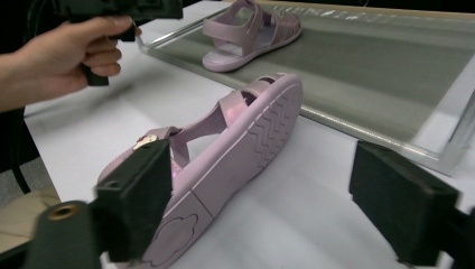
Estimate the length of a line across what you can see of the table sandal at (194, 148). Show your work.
Actual size ~ 6.4 cm
Endpoints: (171, 127), (237, 189)
Size in pixels = sqrt((237 - 171)**2 + (189 - 127)**2) = 91 px
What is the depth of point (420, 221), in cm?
6.6
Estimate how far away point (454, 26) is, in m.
0.312
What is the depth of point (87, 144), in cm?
27.6
